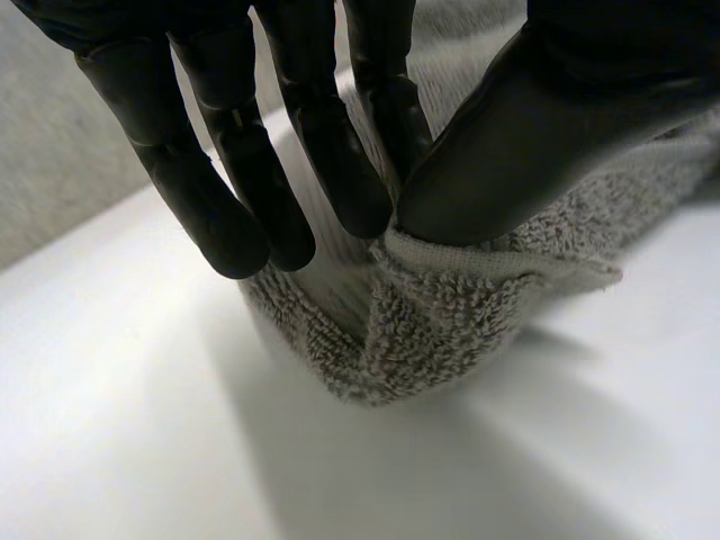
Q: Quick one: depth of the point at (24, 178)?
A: 19.8 in
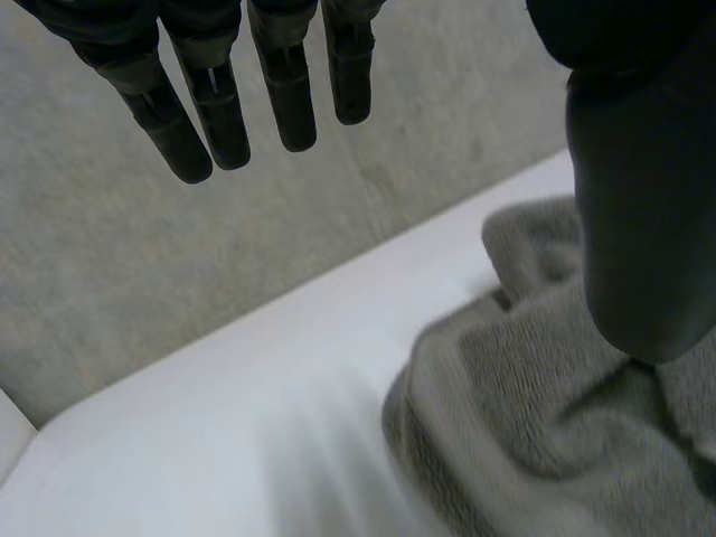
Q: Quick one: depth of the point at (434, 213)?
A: 28.8 in
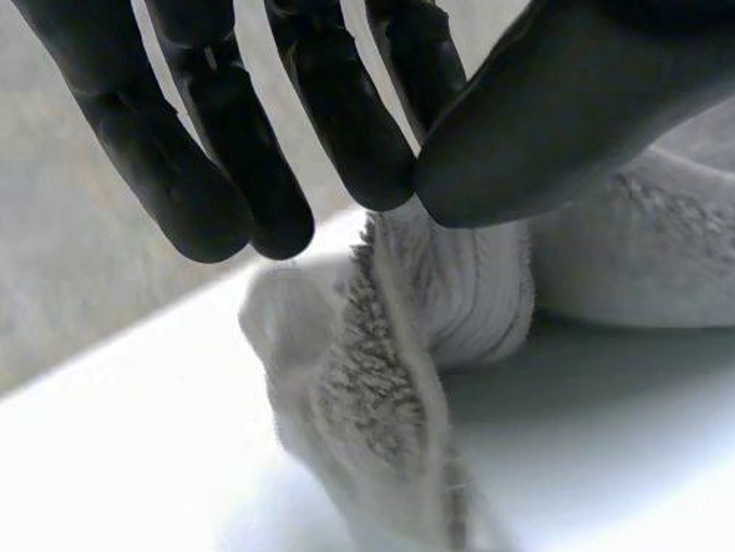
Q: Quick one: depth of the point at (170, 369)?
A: 17.4 in
